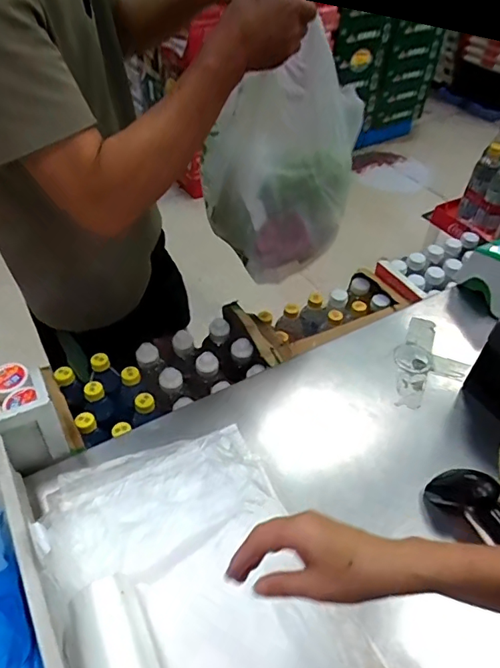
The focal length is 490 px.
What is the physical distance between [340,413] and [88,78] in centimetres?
60.8

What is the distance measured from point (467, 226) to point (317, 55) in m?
0.98

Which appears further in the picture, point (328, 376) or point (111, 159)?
point (328, 376)

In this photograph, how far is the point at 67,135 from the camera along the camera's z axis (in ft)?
1.73

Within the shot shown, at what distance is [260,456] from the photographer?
2.316 ft

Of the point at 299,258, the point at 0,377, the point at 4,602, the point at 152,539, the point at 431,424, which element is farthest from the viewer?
the point at 299,258

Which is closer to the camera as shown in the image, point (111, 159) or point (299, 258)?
point (111, 159)

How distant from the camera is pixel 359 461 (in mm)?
723

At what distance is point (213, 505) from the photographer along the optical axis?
0.63 m

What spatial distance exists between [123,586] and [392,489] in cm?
37.6

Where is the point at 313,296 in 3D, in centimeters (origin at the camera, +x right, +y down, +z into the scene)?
(13.4, -7.9, 105.3)

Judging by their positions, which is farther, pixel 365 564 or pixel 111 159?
pixel 111 159

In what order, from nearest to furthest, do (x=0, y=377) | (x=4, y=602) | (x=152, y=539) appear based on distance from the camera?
(x=4, y=602) → (x=152, y=539) → (x=0, y=377)

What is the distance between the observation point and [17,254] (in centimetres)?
81.5

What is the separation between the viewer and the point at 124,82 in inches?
31.51

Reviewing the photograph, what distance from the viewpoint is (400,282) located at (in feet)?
3.62

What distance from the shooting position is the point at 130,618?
507 mm

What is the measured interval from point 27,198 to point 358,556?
25.28 inches

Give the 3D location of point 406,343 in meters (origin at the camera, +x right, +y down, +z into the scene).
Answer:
(0.283, 0.018, 0.896)

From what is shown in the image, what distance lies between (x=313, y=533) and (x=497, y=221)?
127.5cm

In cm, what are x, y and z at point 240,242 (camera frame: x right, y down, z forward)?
(-1.5, -14.8, 80.2)

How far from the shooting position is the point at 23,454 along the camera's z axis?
65.5 cm

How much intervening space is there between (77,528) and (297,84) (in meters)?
0.69
